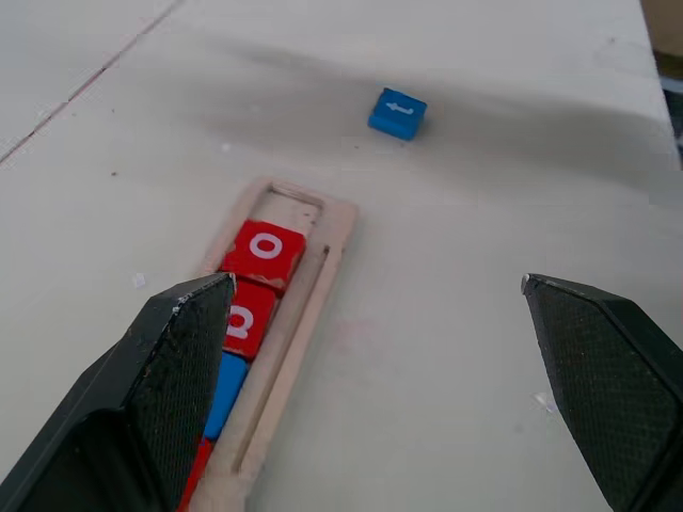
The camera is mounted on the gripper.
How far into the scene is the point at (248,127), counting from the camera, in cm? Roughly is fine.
25
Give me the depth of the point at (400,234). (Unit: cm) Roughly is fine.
22
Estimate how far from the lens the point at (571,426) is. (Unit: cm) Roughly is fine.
8
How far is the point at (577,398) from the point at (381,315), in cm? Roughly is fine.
12
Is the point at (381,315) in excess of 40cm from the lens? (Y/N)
N
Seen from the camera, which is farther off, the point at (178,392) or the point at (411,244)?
point at (411,244)
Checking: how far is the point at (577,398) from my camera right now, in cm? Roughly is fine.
8
